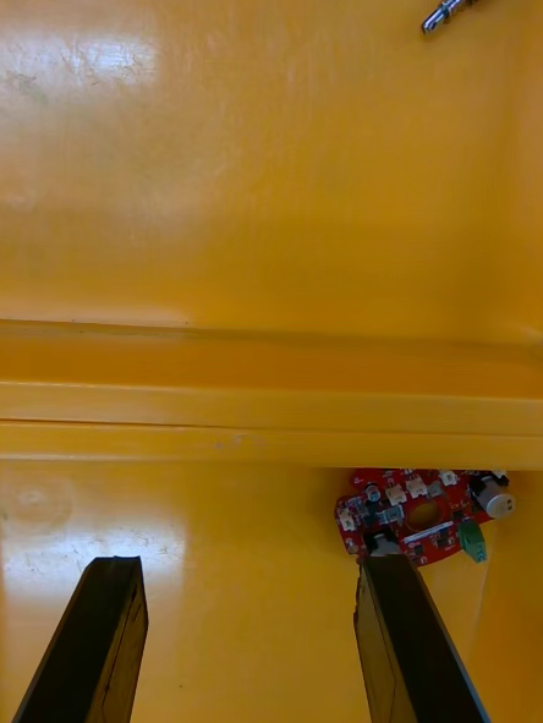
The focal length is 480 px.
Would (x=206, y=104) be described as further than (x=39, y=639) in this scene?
No

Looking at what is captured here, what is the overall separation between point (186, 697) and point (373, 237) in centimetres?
28.7

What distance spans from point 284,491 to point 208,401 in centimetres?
10.5

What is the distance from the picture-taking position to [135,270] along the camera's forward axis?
0.708 feet

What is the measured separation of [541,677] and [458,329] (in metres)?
0.18

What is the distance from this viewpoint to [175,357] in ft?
0.64

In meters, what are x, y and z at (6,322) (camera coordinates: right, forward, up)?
(-0.123, 0.217, 0.018)

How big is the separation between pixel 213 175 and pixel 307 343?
8.7cm

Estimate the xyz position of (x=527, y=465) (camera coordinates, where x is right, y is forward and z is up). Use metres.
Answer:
(0.100, 0.191, -0.040)

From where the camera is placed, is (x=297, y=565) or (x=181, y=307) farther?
(x=297, y=565)

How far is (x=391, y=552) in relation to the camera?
9.83 inches

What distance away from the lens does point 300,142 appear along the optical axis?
0.678ft

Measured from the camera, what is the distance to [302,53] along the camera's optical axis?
19.6 centimetres

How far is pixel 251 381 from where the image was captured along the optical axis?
178 millimetres

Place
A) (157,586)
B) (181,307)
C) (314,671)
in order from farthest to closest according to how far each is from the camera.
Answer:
(314,671)
(157,586)
(181,307)

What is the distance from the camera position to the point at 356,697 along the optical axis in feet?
1.00

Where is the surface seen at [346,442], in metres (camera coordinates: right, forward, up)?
(0.028, 0.181, -0.030)

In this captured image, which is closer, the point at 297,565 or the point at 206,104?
the point at 206,104

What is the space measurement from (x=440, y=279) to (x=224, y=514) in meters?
0.16

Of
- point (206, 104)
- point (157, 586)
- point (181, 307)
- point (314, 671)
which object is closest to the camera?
point (206, 104)

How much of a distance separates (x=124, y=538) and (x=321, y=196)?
0.20m

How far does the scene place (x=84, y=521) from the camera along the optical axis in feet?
0.82

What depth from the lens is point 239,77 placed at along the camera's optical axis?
19.6 centimetres
